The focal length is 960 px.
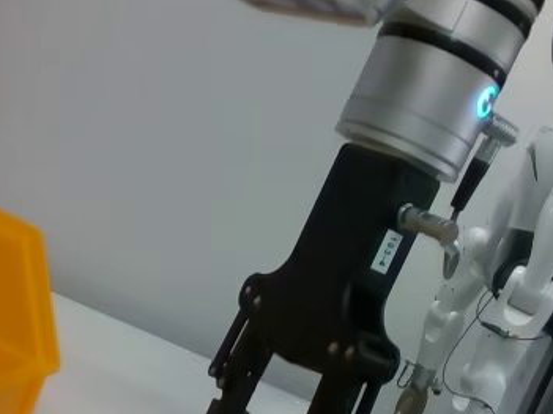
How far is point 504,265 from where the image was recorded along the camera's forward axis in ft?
6.992

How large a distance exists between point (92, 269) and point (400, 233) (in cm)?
46.8

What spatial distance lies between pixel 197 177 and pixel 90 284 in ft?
0.450

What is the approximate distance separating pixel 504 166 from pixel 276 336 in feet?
7.128

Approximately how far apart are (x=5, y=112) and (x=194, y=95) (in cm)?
16.8

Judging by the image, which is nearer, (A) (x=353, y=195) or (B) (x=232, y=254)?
(A) (x=353, y=195)

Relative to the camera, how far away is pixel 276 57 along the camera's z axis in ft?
2.655

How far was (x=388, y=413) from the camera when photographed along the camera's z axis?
8.509ft

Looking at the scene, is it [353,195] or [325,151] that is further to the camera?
[325,151]

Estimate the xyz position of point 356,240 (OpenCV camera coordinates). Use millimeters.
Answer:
(36, 15, 431)

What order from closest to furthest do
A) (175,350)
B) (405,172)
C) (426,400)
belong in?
(405,172) < (175,350) < (426,400)

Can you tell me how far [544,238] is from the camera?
6.265ft

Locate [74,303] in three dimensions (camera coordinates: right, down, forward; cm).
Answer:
(-17.1, 8.2, 80.8)

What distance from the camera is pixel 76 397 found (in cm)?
60.9

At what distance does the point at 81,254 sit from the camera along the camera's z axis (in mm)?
845

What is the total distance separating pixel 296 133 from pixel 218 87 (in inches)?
3.03

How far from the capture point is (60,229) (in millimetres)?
845

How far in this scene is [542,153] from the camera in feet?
6.689

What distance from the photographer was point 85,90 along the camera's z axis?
831 mm

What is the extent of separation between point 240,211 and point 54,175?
0.549 feet

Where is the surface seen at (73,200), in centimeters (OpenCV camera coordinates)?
(-17.8, -0.6, 84.1)

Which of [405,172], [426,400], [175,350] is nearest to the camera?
[405,172]

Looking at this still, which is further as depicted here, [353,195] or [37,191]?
[37,191]
